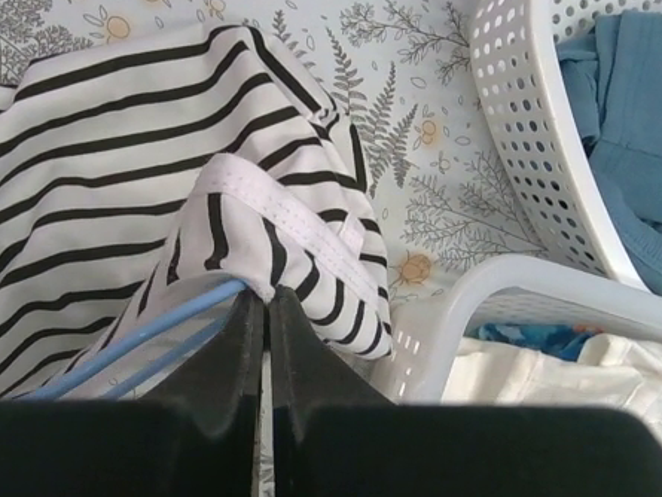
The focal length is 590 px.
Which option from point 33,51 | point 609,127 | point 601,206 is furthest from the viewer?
point 609,127

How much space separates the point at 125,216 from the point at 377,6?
185 millimetres

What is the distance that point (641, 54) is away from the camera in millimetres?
345

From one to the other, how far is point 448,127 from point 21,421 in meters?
0.343

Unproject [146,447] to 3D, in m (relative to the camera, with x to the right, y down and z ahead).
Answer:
(-0.011, 0.011, 0.033)

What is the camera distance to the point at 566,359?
322mm

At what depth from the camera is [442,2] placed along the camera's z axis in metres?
0.344

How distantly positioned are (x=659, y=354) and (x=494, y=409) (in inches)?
12.76

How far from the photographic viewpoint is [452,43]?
1.146ft

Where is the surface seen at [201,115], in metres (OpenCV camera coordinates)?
(-0.061, -0.063, 0.269)

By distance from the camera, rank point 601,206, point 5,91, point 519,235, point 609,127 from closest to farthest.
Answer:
point 5,91
point 601,206
point 609,127
point 519,235

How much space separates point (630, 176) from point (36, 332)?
1.053 feet

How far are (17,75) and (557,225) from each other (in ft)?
0.967

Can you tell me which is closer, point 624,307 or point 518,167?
point 624,307

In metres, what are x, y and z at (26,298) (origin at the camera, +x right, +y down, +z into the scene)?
(-0.125, 0.021, 0.230)

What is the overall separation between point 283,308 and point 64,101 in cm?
16.6

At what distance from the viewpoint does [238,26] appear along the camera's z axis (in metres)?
0.265

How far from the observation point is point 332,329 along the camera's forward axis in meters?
0.187

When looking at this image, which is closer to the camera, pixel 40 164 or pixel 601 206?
pixel 40 164

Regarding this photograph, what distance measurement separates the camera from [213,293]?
0.143m

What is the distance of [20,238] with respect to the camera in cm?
23.4

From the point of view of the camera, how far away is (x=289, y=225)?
16.3 cm
